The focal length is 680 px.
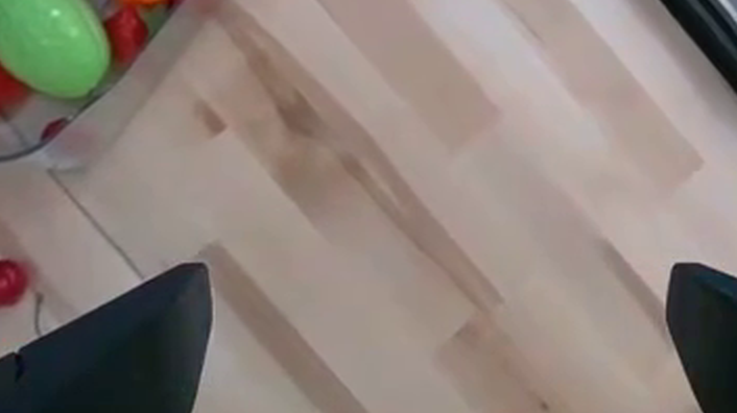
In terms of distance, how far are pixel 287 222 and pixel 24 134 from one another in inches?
5.70

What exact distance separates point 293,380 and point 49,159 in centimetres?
17.4

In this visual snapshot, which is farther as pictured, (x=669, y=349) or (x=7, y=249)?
(x=669, y=349)

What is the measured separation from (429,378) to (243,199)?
0.144 m

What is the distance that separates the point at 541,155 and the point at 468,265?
0.083 meters

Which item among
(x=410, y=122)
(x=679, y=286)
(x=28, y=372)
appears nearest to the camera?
(x=28, y=372)

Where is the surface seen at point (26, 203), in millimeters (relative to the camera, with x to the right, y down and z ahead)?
(-177, -2, 359)

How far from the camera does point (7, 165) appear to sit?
1.181 ft

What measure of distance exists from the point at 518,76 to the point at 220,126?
182 mm

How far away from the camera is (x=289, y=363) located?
14.72 inches

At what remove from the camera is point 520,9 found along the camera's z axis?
0.421m

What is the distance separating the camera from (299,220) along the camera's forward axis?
38.3 cm

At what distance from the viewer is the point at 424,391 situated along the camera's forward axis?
385mm

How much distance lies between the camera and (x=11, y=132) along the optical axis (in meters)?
0.362

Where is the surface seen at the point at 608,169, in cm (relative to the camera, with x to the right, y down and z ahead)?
(15.1, -2.3, 42.0)

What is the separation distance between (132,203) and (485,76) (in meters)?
0.216

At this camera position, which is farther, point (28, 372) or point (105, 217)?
point (105, 217)

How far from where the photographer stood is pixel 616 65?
429 mm

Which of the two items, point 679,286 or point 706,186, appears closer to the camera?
point 679,286

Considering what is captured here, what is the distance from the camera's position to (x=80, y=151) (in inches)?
14.44

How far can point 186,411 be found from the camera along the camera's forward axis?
0.099 m

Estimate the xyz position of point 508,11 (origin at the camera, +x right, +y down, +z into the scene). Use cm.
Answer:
(8.8, -12.3, 42.0)

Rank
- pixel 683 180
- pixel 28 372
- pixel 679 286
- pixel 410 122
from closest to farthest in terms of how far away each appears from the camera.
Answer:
pixel 28 372
pixel 679 286
pixel 410 122
pixel 683 180
